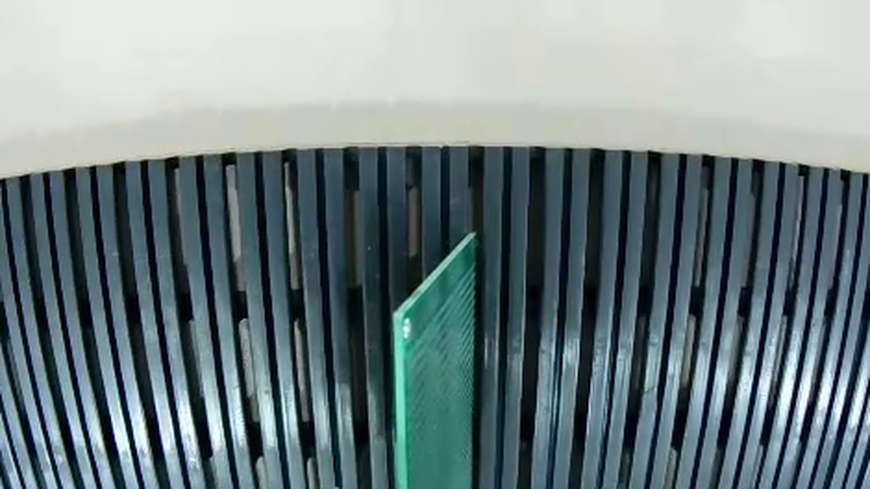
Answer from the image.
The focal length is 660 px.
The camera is 19.0 cm above the table.
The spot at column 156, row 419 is 1.7 cm above the table.
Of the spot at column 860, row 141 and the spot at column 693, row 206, the spot at column 860, row 141 is lower.
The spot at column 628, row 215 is 2.0 cm above the table.
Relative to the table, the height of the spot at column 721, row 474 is 2.1 cm.
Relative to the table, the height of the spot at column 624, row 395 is 2.0 cm.
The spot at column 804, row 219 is 2.1 cm above the table.
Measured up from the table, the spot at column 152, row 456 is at 2.0 cm.
